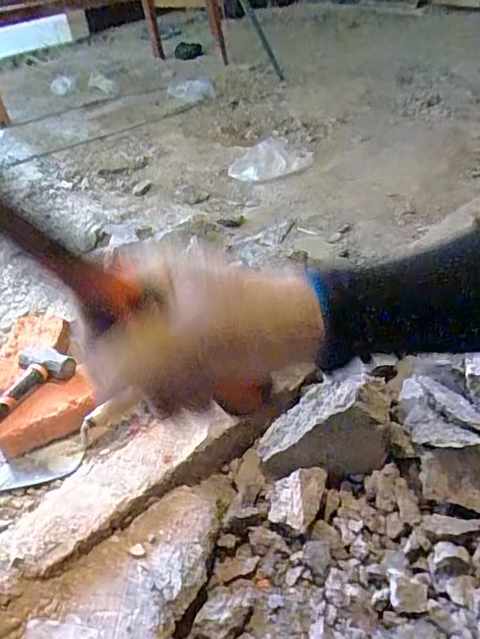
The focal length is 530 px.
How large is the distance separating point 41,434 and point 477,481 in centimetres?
65.0

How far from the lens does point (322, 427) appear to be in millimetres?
745

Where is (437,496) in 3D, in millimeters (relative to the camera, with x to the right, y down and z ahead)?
(262, 234, 702)

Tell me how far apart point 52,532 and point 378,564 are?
1.424 feet

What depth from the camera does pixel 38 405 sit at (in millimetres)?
869

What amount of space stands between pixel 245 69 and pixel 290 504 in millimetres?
2436

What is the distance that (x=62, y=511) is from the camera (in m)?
0.732

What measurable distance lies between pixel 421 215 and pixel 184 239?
643 millimetres

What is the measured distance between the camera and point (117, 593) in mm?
670

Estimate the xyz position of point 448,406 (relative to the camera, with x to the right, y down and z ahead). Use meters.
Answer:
(0.291, 0.121, 0.738)

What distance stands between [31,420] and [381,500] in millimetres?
550

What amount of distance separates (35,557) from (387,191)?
4.068ft

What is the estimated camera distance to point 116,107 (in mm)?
2491

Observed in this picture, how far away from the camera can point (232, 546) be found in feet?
2.457

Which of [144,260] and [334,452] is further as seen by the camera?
[144,260]

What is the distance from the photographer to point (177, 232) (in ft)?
3.814

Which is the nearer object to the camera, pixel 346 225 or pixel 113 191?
pixel 346 225

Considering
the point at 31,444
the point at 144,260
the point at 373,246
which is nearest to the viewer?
the point at 31,444

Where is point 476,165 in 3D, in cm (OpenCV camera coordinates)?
(70.5, -46.0, 158.2)

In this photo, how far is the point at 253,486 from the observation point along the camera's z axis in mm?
815

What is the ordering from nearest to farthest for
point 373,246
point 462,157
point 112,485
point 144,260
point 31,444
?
1. point 112,485
2. point 31,444
3. point 144,260
4. point 373,246
5. point 462,157

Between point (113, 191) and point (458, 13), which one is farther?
point (458, 13)

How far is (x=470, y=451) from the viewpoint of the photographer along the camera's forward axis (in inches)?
26.69
